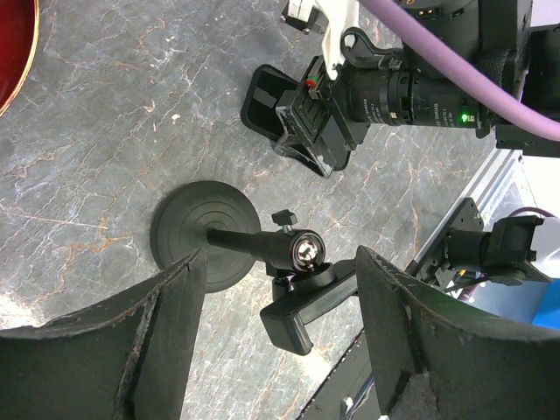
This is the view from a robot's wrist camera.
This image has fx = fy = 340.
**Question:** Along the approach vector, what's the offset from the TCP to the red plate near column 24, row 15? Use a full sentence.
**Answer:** The forward offset of the red plate from the gripper's fingertips along the tool axis is 7.8 inches.

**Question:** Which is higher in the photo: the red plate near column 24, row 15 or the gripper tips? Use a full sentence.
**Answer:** The red plate near column 24, row 15 is higher in the photo.

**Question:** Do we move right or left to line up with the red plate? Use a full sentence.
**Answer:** To bring the tool in line with the red plate, nudge it left.

